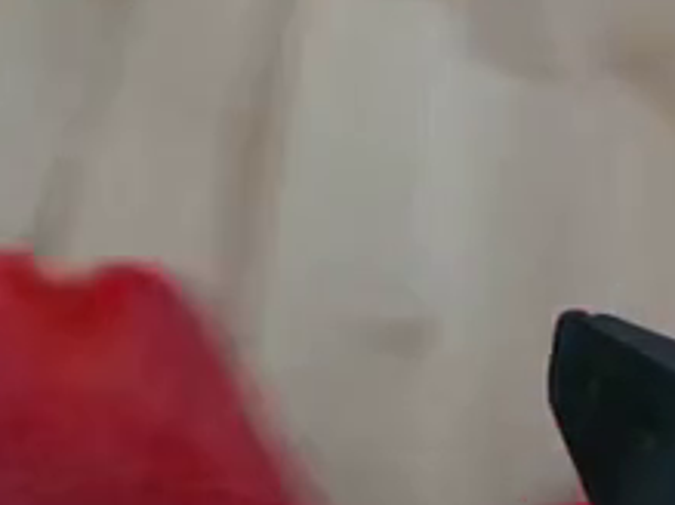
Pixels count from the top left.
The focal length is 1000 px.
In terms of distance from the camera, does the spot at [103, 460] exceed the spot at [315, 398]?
Nope.
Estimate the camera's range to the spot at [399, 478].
The camera is 20.3 centimetres from the spot at [399, 478].
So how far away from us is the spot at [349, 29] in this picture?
Its depth is about 27.1 centimetres.
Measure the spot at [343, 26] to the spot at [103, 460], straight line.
17.6 centimetres or so.
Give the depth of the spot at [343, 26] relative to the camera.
Around 27.1 centimetres.
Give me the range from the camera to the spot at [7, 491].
The camera is 11.3 centimetres from the spot at [7, 491].
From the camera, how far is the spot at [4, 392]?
It's roughly 12.2 centimetres from the lens.
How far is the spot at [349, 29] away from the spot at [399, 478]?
12.3 centimetres
